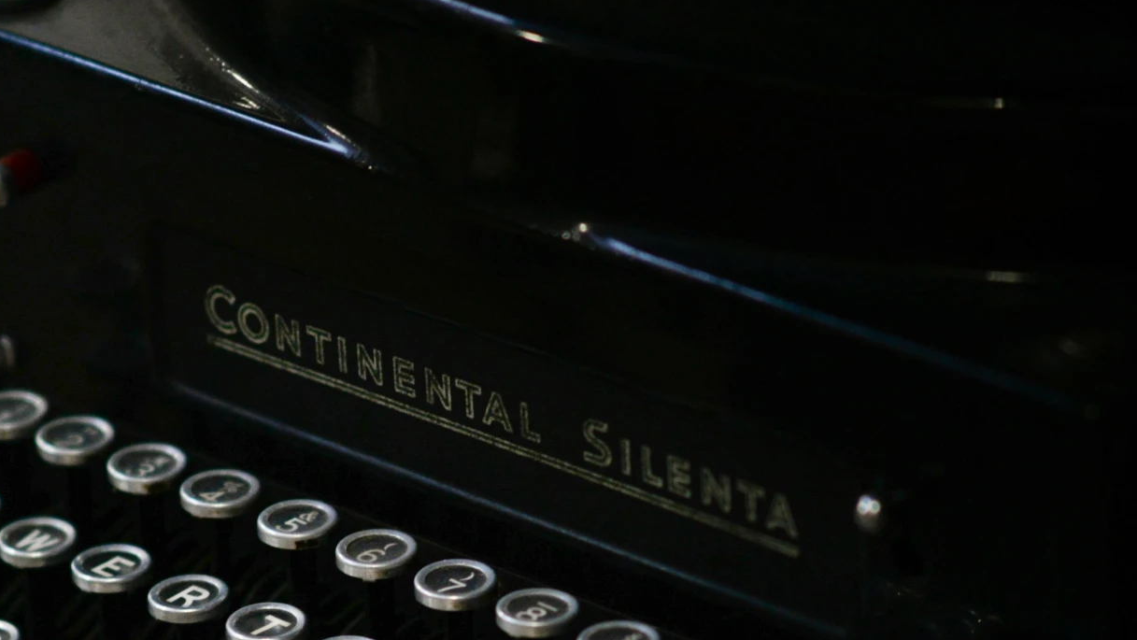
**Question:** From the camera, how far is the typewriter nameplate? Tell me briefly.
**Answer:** Close to 70.3 cm.

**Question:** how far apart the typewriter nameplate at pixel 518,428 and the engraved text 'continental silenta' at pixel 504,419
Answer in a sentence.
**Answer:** That's roughly 0.3 cm.

